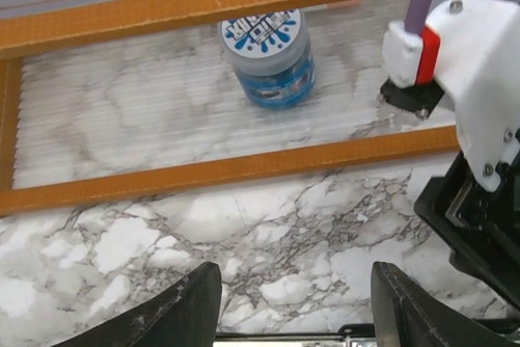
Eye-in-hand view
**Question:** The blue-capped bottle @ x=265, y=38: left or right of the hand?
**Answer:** left

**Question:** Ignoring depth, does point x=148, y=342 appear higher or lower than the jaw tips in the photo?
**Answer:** lower

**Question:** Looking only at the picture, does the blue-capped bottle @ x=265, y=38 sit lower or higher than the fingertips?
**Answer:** higher

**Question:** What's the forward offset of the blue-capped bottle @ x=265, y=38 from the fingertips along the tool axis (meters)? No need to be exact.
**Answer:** 0.22 m

